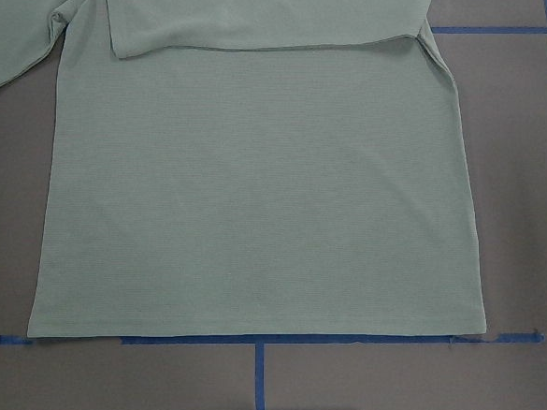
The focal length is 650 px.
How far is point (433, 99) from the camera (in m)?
0.862
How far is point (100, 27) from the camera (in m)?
0.894
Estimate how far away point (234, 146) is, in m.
0.840
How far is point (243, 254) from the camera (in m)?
0.790
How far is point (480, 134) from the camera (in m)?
0.852
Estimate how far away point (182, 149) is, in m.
0.833
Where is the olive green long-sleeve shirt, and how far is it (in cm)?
(315, 42), 88.8 cm
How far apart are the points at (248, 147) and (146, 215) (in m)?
0.152
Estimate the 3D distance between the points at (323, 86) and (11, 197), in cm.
42.0
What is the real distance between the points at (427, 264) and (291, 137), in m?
0.230
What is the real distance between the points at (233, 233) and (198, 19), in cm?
29.3
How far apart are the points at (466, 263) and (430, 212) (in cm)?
7.2
